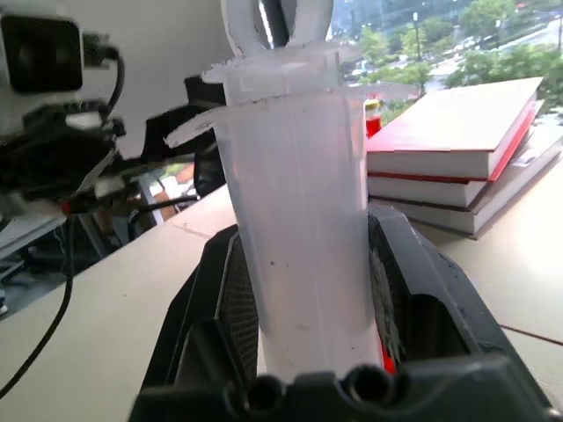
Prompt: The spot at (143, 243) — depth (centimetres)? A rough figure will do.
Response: 64 cm

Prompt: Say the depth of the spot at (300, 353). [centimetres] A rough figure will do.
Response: 9 cm

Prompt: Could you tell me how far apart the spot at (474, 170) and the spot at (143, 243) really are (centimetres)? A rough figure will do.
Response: 54 cm

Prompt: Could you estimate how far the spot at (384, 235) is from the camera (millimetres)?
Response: 76 mm

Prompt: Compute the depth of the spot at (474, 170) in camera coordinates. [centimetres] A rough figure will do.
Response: 39 cm

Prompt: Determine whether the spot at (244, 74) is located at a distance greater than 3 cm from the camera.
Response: yes

